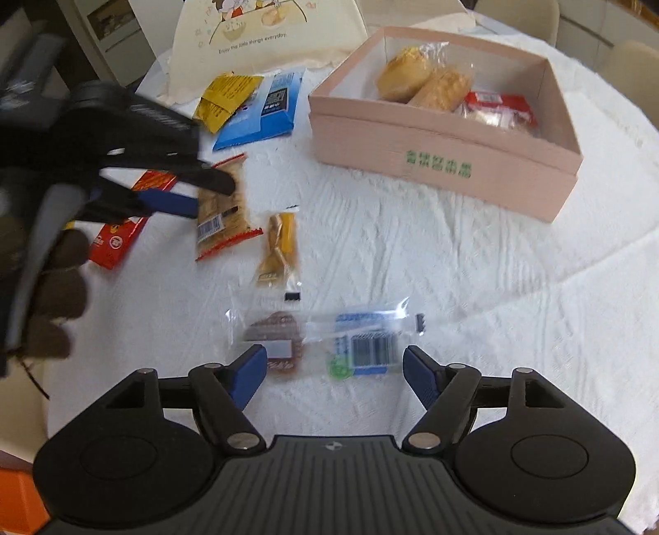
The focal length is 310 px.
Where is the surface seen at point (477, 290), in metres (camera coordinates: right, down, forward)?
(0.091, 0.007, 0.180)

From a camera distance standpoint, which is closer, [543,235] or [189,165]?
[189,165]

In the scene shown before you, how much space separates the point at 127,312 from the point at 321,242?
17.5 cm

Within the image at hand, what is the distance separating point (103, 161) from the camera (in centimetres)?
12.3

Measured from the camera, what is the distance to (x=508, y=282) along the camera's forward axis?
17.9 cm

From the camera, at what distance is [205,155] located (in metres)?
0.296

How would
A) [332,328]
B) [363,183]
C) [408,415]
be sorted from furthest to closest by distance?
[363,183] > [332,328] > [408,415]

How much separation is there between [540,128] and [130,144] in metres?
0.343

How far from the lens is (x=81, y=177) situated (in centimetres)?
11.3

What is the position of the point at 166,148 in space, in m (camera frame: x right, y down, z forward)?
(-0.091, -0.071, 0.138)

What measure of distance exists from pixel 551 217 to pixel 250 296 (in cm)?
23.0

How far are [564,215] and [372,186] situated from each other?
0.533 ft

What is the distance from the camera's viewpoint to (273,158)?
269 millimetres

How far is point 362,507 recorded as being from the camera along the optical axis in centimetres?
3.9

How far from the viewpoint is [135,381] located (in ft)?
0.237

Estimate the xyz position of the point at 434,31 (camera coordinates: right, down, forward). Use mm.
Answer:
(113, -277, 246)

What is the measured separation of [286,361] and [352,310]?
0.051 m

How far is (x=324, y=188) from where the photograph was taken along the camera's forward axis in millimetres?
239

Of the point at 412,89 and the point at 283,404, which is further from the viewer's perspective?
the point at 412,89

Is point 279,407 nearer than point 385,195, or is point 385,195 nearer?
point 279,407

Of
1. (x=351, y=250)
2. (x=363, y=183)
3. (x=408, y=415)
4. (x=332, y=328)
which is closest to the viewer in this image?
(x=408, y=415)

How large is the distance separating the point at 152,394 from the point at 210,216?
7.22 inches

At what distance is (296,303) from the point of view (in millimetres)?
195
